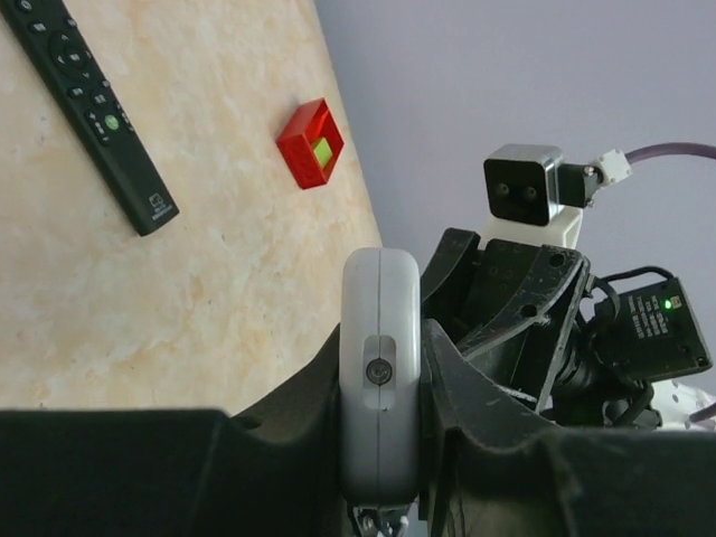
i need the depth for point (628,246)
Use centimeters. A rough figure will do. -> Maybe 72 cm.
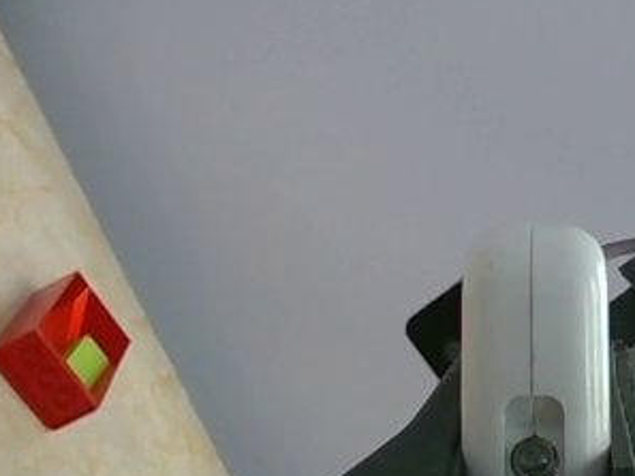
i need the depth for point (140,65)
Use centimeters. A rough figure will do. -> Maybe 91 cm.
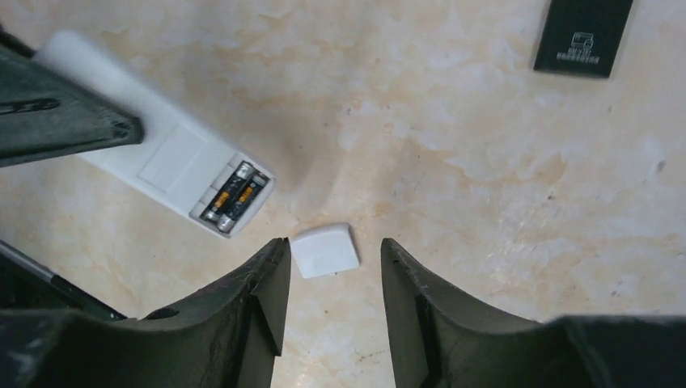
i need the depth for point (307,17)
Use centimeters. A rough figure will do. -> Maybe 25 cm.
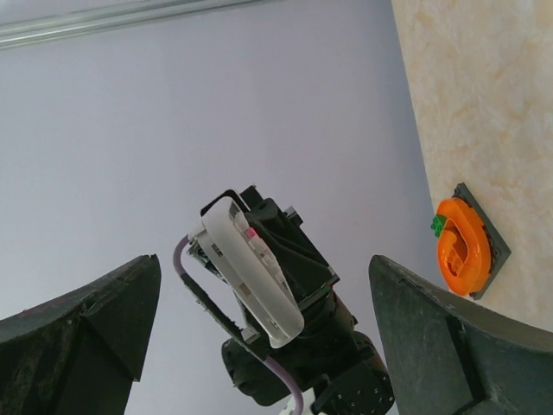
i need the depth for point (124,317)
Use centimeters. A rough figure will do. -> Maybe 11 cm.
